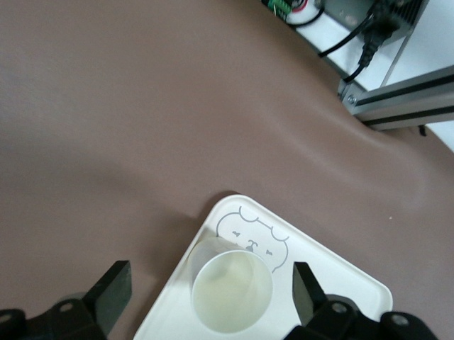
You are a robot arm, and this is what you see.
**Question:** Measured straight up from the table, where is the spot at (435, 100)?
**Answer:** It's 4.8 inches up.

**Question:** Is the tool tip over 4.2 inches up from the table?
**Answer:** Yep.

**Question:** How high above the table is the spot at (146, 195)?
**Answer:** Its height is 0.0 inches.

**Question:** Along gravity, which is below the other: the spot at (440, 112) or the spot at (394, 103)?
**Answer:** It's the spot at (394, 103).

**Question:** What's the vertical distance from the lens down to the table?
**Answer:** The camera is at 12.2 inches.

